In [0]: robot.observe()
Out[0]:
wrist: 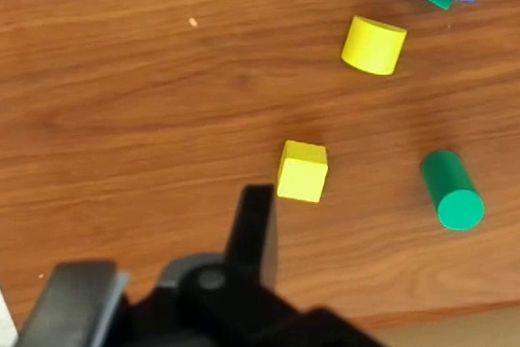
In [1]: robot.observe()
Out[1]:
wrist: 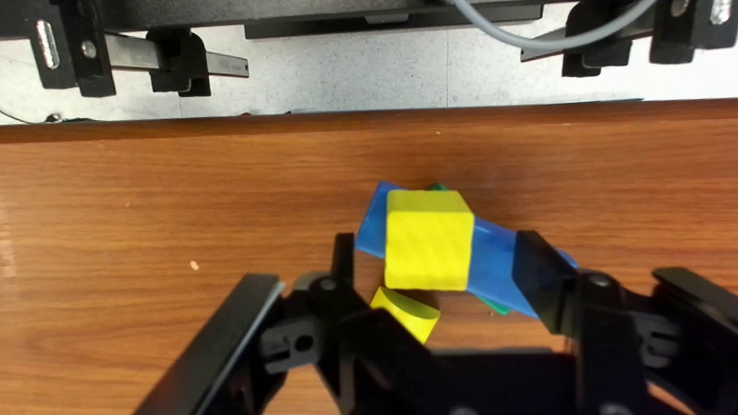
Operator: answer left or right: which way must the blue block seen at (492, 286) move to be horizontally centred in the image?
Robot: Left.
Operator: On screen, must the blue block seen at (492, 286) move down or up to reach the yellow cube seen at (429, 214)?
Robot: Up.
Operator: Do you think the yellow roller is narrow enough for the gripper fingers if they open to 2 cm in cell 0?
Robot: No.
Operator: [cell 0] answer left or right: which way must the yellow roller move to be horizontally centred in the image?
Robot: Left.
